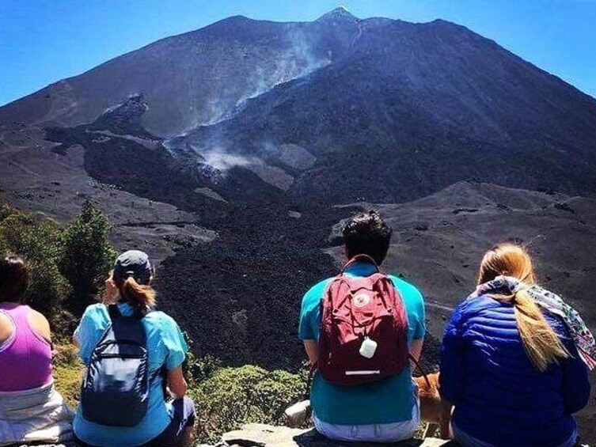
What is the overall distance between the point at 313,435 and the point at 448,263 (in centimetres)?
2707

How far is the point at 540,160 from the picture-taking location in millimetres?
53927

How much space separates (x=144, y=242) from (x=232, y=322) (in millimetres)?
9880

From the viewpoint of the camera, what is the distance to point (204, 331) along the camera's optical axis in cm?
1994

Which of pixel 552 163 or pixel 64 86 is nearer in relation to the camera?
pixel 552 163

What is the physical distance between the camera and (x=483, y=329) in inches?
105

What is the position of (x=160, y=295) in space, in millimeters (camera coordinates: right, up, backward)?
(-5127, -2681, -22663)

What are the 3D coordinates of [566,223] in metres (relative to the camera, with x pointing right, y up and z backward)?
(15.34, 0.00, -35.08)

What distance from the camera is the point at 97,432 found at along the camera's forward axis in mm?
2859

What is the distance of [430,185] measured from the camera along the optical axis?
48964mm

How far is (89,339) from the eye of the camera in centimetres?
298

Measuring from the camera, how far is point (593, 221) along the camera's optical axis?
36.9 meters

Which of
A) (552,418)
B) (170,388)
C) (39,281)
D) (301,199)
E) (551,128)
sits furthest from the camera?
(551,128)

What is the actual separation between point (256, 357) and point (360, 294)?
16.5 meters

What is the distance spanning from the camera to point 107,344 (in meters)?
2.86

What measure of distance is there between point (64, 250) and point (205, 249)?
42.9ft

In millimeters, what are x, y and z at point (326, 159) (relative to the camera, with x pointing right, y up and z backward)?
(2703, 6091, -58002)

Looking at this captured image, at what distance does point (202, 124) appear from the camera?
237 feet

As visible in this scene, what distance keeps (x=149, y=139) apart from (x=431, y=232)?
3734 cm

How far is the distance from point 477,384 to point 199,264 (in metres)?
24.5

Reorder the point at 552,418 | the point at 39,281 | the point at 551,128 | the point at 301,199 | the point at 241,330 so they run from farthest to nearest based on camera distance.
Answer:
the point at 551,128
the point at 301,199
the point at 241,330
the point at 39,281
the point at 552,418

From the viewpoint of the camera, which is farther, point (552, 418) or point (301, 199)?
point (301, 199)

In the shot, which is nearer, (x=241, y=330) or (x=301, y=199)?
(x=241, y=330)
